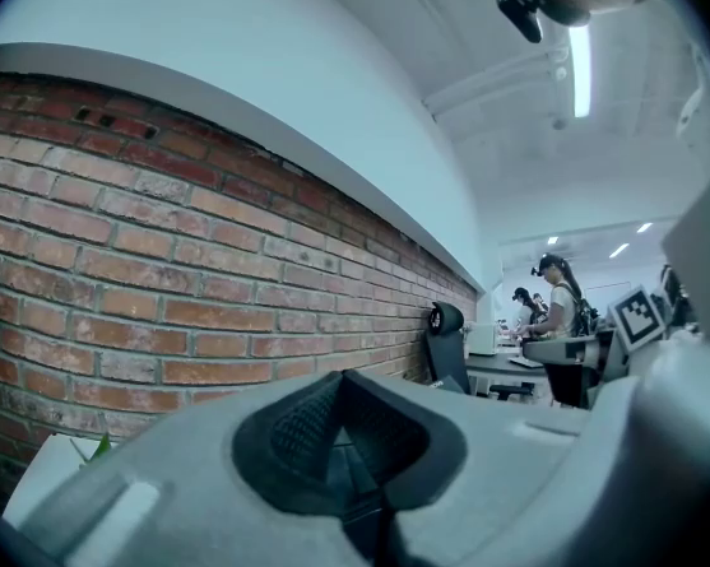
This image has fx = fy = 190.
Prompt: Figure out whether the spot at (172, 203) or the spot at (347, 153) is nearer the camera.
Response: spot at (172, 203)

Prompt: So how far away from us is the spot at (414, 400) in this picture, in cm? No need to be exact. Number only.
Response: 8

Prompt: More than 70 centimetres between the camera and the spot at (287, 315)? True or false?
Response: false

Prompt: The spot at (307, 254): how much farther than the spot at (172, 273), in cm? No need to be exact. Number only.
Response: 23

Prompt: Range to the spot at (333, 119), in cm? No need to be exact. Number only.
Response: 40

Prompt: Not the pixel distance, the real one: how far is the spot at (172, 203) from the spot at (414, 400), in cm? No need to be exact. Number only.
Response: 47

Prompt: Between the spot at (347, 153) and the spot at (172, 273), what's the distance, in cm? No need to be exact. Number only.
Response: 48

